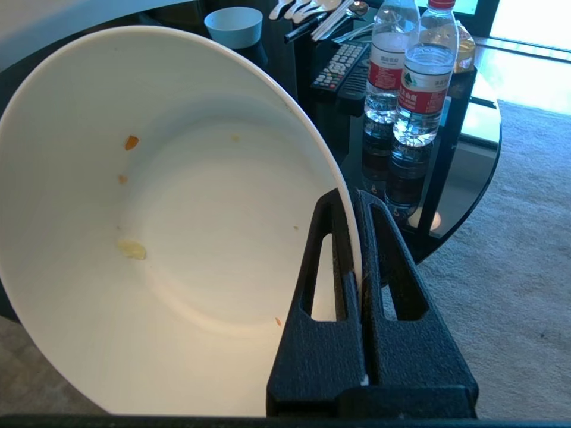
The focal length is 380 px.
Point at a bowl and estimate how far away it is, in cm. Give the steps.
Location: (232, 22)
Endpoints: (207, 27), (261, 27)
Size in pixels = 261 − 207 = 54 px
True size ≈ 10.8 cm
Depth = focal length × true size ÷ size in pixels = 380 × 10.8 ÷ 54 = 76.0 cm
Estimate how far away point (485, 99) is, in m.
0.658
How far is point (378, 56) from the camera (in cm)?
53.4
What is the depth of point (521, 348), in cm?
80.8
